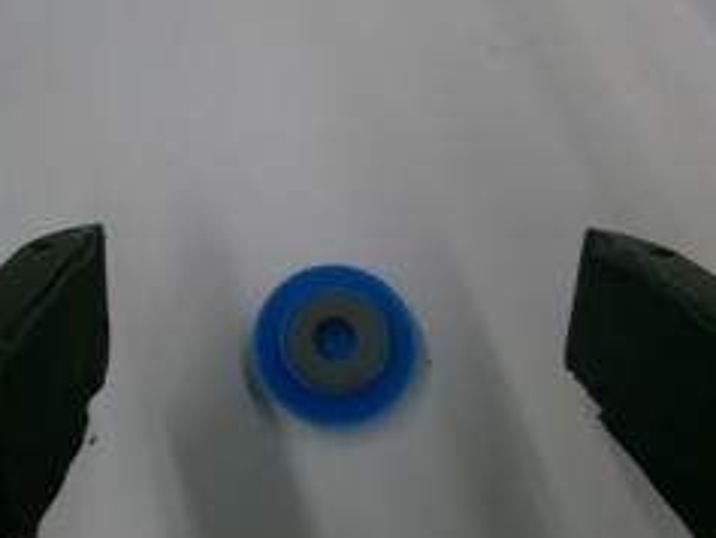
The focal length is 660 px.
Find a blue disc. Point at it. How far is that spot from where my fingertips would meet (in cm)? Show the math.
Where the fingertips would meet: pixel (325, 252), depth: about 11.2 cm
Blue disc: pixel (333, 333), depth: about 11.9 cm
Ahead = object depth - fingertip depth = 11.9 - 11.2 = 0.7 cm
Right of the fingertips: about 0.2 cm
Down from the fingertips: about 1.5 cm
Total distance = sqrt(ahead^2 + right^2 + down^2) = sqrt(0.7^2 + 0.2^2 + 1.5^2) = 1.7 cm
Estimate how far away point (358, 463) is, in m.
0.12
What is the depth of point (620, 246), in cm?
8.7
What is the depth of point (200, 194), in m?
0.14
